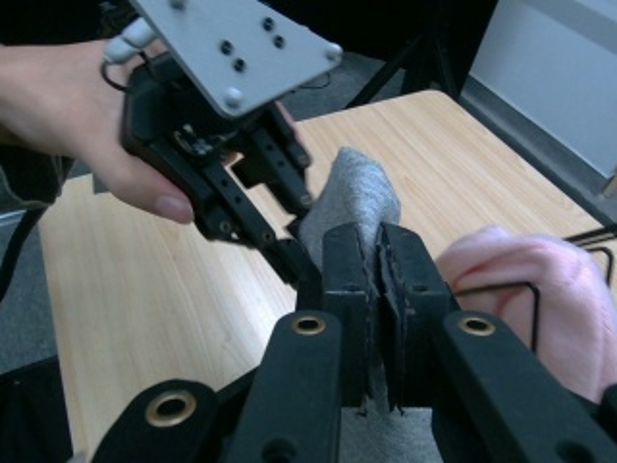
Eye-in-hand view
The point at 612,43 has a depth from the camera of 47.3 inches.
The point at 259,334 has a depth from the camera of 15.3 inches.
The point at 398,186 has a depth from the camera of 20.7 inches.
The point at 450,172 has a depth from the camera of 21.5 inches.
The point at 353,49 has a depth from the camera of 65.9 inches.
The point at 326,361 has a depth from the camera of 2.4 inches.
